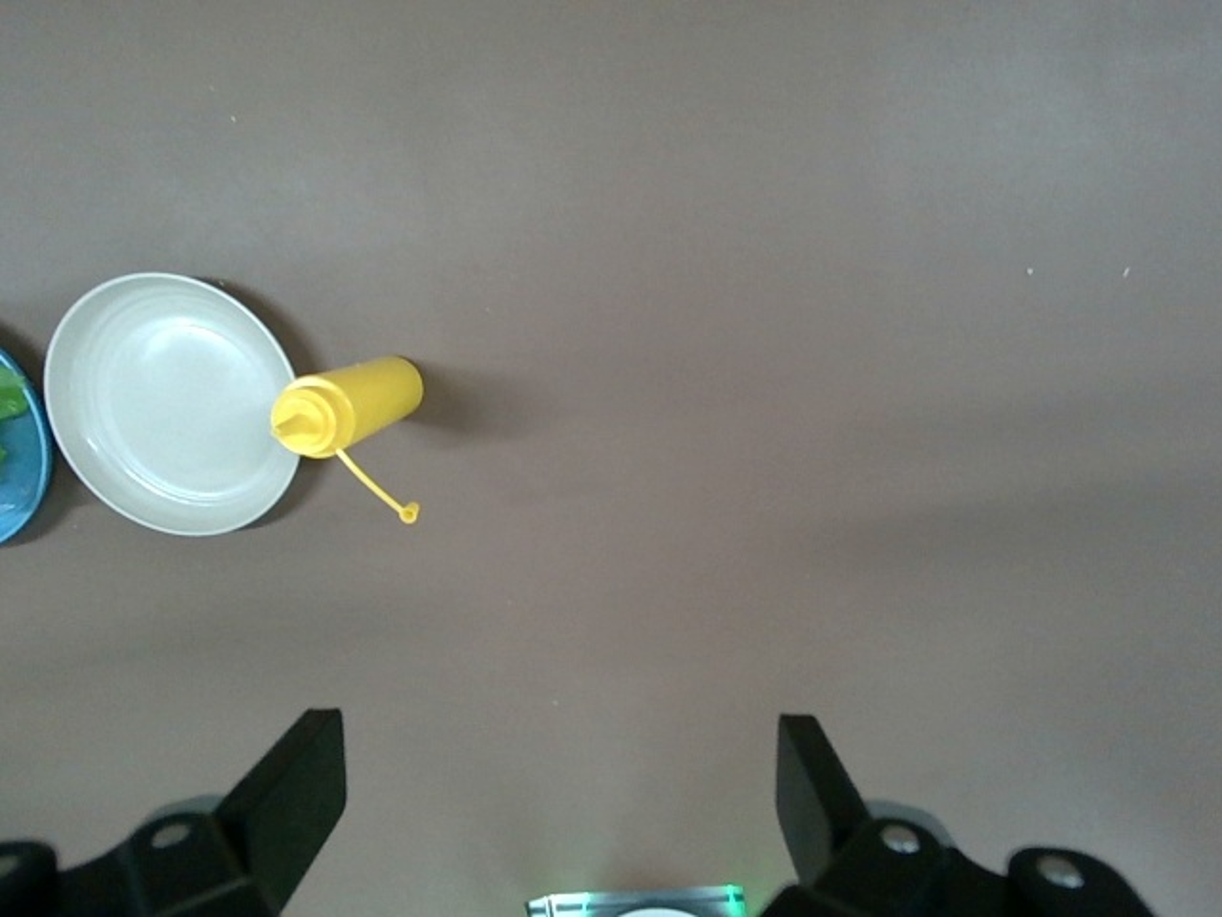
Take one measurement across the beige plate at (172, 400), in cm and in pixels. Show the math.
Real span ≈ 19.9 cm
Edge pixels: (161, 274), (178, 533)
Apparent span = sqrt((178 - 161)^2 + (533 - 274)^2) = 260 px
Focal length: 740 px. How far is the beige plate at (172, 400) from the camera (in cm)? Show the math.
Distance = focal length * real span / apparent span = 740 * 19.9 / 260 = 56.6 cm
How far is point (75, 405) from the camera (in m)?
0.560
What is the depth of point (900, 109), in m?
0.490
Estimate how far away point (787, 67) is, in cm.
48.8
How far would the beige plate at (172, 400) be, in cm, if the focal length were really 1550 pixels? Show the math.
Distance = focal length * real span / apparent span = 1550 * 19.9 / 260 = 118.6 cm
